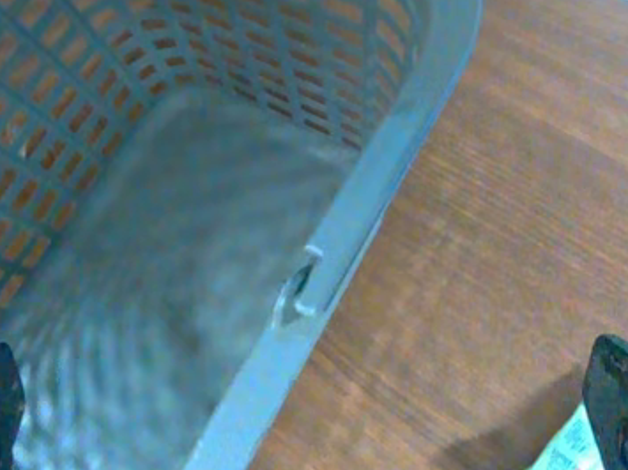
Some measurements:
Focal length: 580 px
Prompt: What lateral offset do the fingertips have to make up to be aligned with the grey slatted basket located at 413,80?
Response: About 3.9 centimeters right.

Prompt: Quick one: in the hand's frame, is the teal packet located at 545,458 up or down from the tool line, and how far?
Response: It's 28.3 centimeters down in the gripper's frame.

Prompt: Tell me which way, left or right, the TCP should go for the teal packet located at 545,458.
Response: Going by the photo, right.

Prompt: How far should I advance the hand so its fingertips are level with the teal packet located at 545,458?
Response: 19.7 centimeters.

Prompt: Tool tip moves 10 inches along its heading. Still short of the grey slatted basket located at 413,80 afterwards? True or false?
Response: False.

